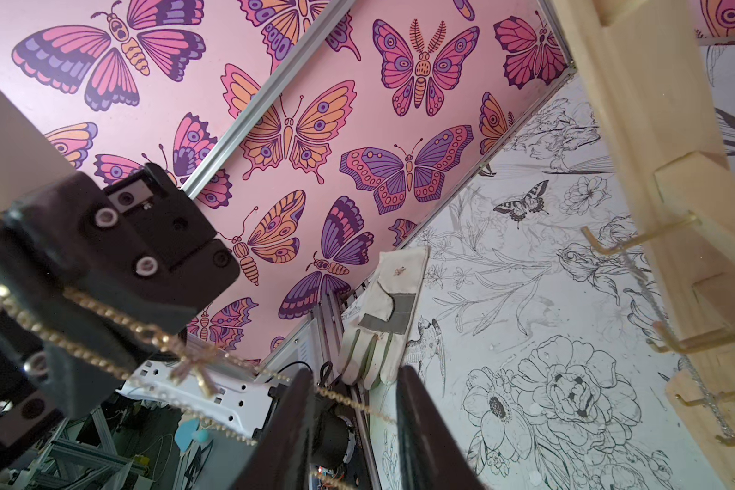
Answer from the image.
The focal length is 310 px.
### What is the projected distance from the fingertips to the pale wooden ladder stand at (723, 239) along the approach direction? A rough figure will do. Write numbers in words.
three centimetres

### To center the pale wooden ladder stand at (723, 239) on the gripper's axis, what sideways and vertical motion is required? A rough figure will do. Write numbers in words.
right by thirteen centimetres / up by three centimetres

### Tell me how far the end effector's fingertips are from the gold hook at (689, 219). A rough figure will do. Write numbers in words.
fourteen centimetres

